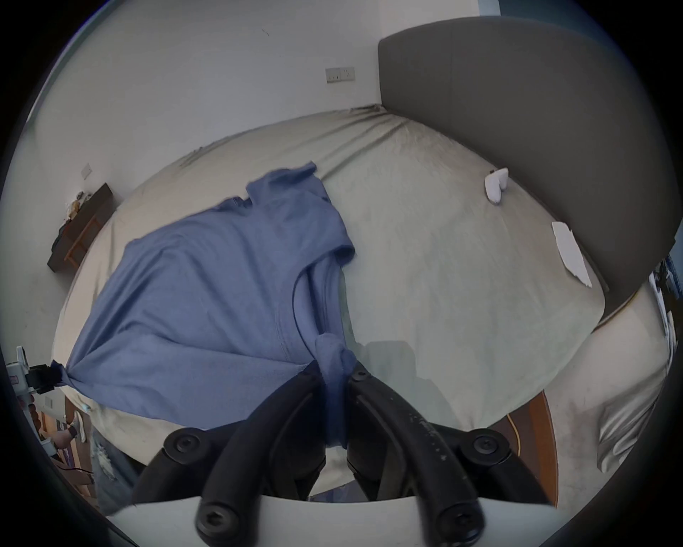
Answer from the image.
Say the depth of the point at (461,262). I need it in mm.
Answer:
~248 mm
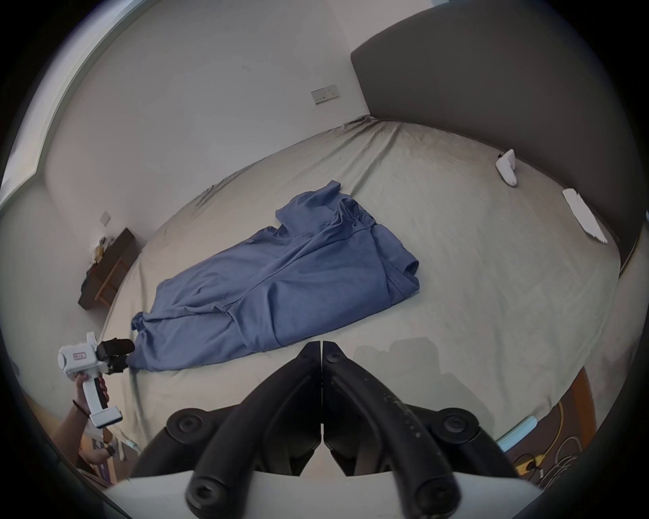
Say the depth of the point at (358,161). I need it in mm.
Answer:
~531 mm
